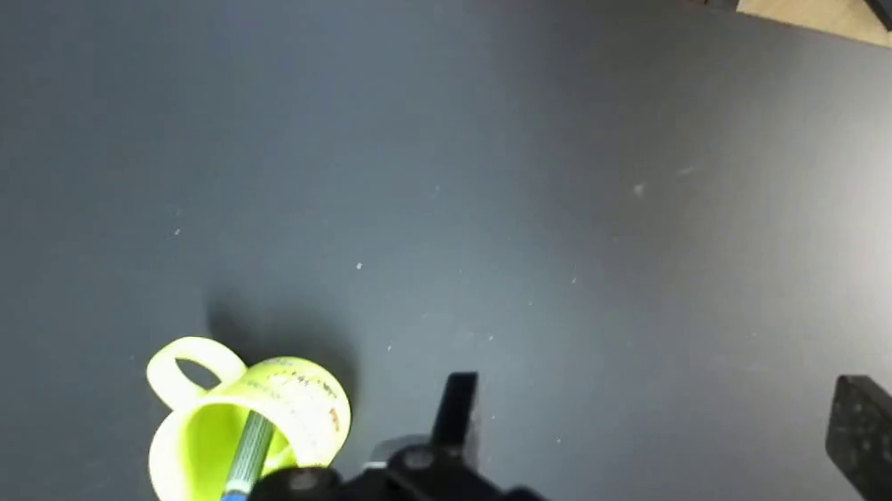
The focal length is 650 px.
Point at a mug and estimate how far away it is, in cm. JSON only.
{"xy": [294, 403], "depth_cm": 38.2}
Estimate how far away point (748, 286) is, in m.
0.443
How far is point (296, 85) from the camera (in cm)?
41.5
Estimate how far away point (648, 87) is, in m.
0.418
